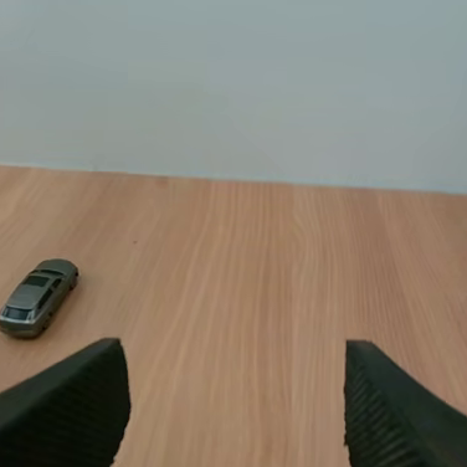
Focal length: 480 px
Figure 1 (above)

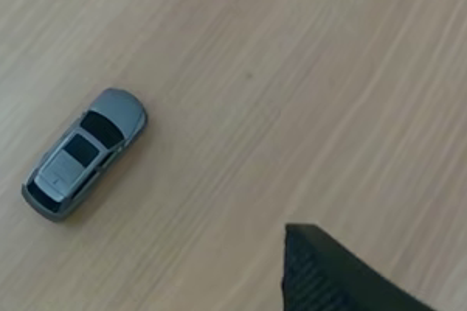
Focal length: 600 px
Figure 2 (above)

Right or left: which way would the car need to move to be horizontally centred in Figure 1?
right

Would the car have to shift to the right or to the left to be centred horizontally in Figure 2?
right

